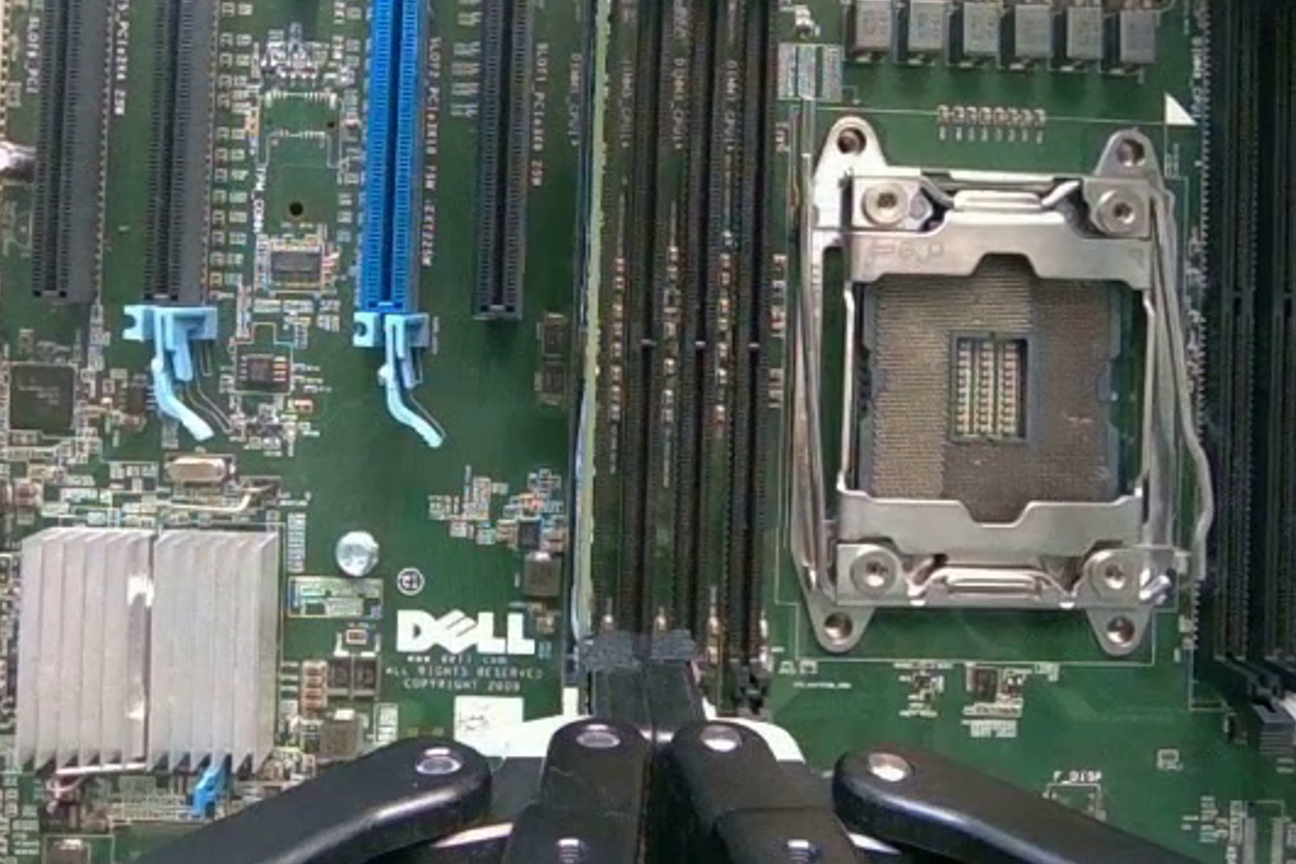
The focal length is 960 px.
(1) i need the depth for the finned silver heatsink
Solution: 17.7 cm
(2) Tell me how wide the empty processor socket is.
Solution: 4.6 cm
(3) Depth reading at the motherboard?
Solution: 18.7 cm
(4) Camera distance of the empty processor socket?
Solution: 18.8 cm
